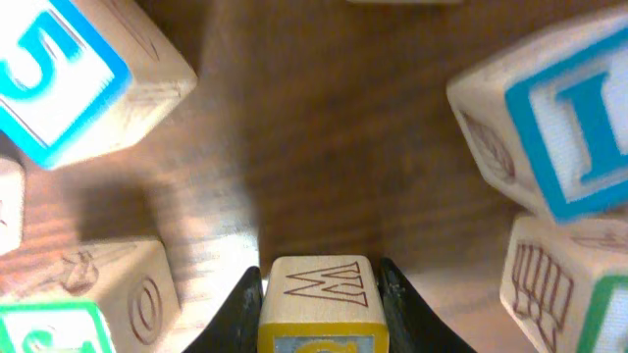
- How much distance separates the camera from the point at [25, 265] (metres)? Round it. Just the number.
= 0.11
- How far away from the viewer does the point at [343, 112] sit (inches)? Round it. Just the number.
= 3
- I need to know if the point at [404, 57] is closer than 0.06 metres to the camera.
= no
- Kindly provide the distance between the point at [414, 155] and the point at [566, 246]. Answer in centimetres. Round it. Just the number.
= 4
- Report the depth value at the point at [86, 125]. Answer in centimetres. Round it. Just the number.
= 6
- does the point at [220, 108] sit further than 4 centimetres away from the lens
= yes
